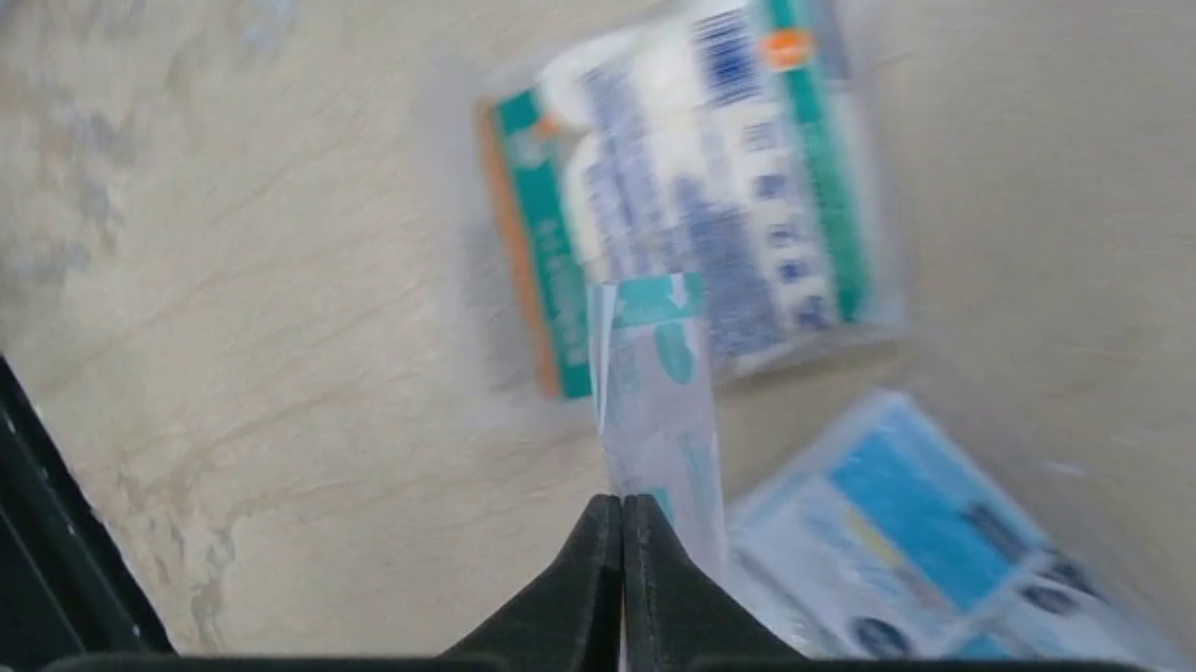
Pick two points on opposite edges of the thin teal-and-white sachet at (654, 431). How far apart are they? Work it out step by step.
Actual size ≈ 2.2 cm
Opposite edges: (602, 437), (716, 424)
Size in pixels = √((716 - 602)² + (437 - 424)²) = 115 px
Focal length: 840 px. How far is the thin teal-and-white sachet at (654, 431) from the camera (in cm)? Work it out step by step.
Distance = focal length × actual size / size in pixels = 840 × 2.2 / 115 = 16.1 cm
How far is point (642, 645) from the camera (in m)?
0.083
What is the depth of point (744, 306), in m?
0.195
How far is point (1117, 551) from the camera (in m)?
0.189
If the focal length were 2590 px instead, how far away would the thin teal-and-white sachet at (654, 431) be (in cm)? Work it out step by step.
Distance = focal length × actual size / size in pixels = 2590 × 2.2 / 115 = 49.5 cm
